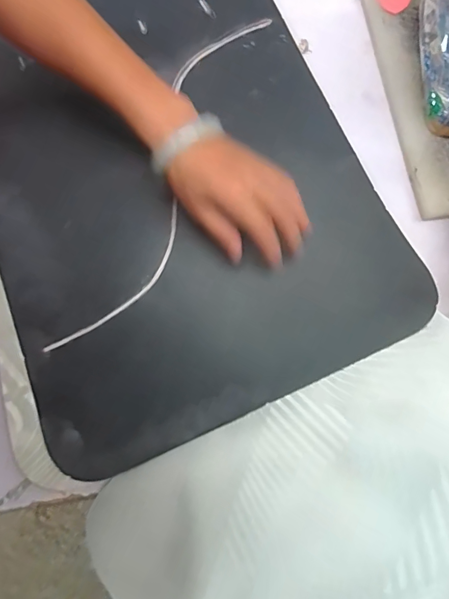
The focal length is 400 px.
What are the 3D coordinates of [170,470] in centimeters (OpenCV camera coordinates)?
(-4.3, 13.8, 35.8)

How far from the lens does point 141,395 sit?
375mm

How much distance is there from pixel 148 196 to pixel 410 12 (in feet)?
1.227

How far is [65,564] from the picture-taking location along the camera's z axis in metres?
1.074

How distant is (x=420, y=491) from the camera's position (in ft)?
1.074

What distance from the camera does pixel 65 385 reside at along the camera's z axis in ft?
1.269

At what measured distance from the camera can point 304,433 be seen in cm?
34.9

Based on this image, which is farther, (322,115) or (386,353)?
(322,115)

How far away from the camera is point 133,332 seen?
1.288ft

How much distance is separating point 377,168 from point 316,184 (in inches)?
2.95

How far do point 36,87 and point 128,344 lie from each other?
306 millimetres

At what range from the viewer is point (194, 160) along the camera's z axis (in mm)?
331

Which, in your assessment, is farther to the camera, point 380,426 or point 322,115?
point 322,115

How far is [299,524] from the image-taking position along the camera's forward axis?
1.106 ft

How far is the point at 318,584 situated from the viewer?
328 mm

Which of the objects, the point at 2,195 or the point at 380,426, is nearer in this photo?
the point at 380,426

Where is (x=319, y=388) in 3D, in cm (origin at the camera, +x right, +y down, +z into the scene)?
(8.4, 7.5, 35.5)

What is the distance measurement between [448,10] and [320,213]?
0.229 meters

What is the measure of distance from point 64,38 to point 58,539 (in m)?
1.118

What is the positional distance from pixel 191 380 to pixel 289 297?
0.386 feet

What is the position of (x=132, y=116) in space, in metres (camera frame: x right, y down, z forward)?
(-0.078, -0.156, 0.328)
